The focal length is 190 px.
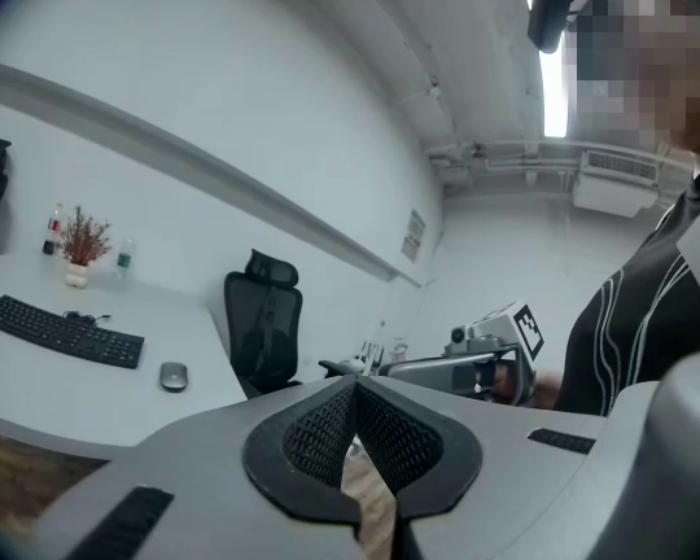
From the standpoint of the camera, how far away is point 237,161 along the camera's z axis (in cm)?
86.0

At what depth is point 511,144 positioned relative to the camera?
1608 millimetres

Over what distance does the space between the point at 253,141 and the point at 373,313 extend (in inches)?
76.31

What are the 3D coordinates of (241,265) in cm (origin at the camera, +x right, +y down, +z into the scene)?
(-67.8, -9.4, 114.0)

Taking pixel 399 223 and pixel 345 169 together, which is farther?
pixel 399 223

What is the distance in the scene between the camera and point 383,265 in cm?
211.5

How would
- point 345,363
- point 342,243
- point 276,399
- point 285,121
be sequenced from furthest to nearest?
point 345,363 → point 342,243 → point 285,121 → point 276,399

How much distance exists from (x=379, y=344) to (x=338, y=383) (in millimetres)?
2375

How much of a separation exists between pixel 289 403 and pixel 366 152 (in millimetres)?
1814

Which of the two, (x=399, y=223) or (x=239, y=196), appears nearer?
(x=239, y=196)

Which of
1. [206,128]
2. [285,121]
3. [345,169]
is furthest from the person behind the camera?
[345,169]

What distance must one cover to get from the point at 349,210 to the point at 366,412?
1517mm

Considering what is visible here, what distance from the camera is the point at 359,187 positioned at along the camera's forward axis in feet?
4.96

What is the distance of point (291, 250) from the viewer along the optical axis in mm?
1374

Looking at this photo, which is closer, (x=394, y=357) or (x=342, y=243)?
(x=342, y=243)

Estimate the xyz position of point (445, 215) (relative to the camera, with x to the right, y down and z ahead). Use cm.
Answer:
(148.9, -100.9, 282.2)

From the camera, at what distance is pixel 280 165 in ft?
3.39

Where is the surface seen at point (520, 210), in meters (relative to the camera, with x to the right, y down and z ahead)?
(2.331, -0.957, 2.108)

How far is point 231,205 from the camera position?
1.02 meters

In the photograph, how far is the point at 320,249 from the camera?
5.105ft

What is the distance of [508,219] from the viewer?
2.20 m

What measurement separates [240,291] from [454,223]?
291.9 centimetres

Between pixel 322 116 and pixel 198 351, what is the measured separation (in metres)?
1.53
